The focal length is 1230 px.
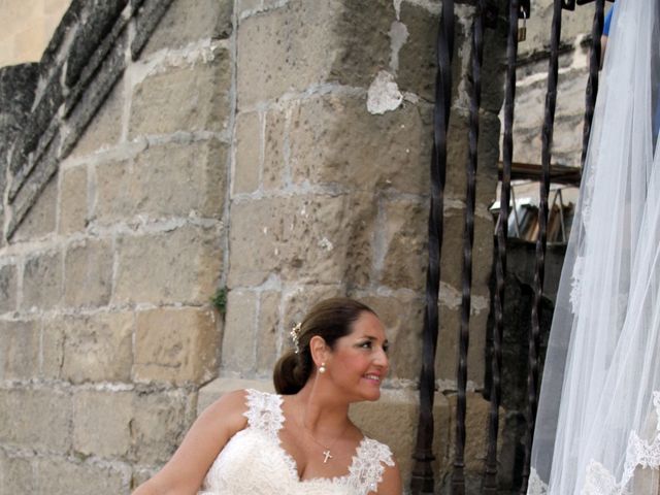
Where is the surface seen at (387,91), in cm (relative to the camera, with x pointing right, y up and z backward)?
(18, 49, -388)

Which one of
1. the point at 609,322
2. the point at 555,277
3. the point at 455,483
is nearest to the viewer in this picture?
the point at 609,322

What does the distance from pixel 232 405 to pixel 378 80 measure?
112 centimetres

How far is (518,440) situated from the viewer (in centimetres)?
488

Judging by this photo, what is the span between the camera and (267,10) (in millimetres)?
4102

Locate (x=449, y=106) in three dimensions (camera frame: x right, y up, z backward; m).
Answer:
(0.38, 0.45, -3.91)

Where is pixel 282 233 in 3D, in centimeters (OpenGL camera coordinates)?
(-15, 4, -394)

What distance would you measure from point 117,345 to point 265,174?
3.50 ft

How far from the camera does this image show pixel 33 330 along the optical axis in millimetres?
5328

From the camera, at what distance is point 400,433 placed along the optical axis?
382 cm

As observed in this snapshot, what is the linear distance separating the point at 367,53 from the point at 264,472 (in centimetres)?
135

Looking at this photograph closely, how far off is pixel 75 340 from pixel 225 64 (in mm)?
1399

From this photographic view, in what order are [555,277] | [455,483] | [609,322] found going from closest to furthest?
[609,322] → [455,483] → [555,277]

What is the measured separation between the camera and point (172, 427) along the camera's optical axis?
4.30 m

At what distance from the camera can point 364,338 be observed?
3510 mm

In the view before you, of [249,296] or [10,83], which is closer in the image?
[249,296]

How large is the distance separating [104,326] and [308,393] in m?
1.38

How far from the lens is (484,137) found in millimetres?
4117

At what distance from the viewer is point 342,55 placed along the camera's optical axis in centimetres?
382

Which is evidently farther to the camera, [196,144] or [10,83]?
[10,83]

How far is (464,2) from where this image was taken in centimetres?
407

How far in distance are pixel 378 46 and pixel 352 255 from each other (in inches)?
26.4

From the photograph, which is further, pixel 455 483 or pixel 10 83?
pixel 10 83
